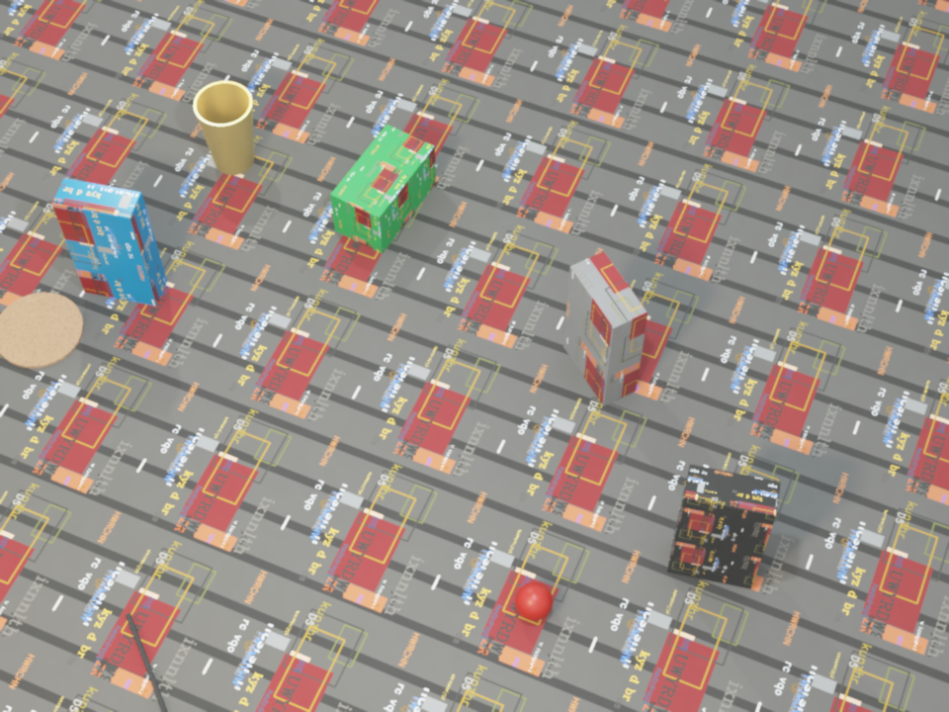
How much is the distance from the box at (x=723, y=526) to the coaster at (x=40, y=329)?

0.83 metres

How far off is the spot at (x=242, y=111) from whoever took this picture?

1.98 metres

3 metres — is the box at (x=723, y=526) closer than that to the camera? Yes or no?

yes

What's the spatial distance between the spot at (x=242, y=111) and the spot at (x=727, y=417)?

0.69 metres

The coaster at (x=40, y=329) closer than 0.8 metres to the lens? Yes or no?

no

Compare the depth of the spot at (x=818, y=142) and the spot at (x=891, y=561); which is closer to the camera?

the spot at (x=891, y=561)

